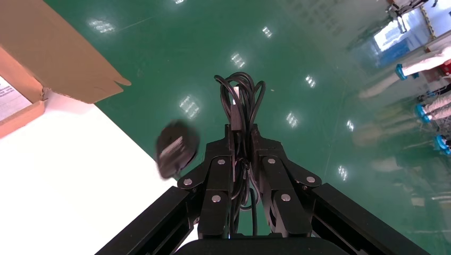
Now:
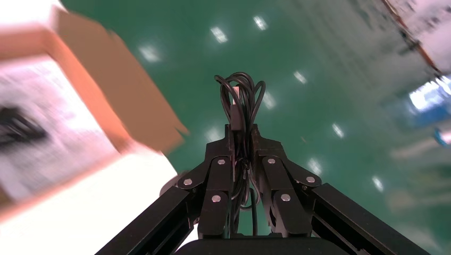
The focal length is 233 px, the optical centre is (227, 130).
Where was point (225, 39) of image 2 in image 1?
out of view
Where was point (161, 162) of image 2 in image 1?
[97, 116]
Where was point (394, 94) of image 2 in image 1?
[359, 37]
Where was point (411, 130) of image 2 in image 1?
[376, 69]
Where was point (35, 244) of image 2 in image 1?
out of view
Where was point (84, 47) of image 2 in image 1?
out of view
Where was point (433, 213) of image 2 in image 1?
[398, 144]
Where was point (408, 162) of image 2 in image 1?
[374, 99]
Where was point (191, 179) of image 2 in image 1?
on the gripper
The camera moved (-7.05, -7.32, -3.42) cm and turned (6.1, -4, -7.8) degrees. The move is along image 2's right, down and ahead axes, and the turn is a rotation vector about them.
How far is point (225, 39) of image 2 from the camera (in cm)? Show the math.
In image 1: out of view, so can't triangulate
Depth ≈ 74.7 cm
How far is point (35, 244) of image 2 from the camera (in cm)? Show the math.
In image 1: out of view, so can't triangulate
Depth ≈ 31.6 cm
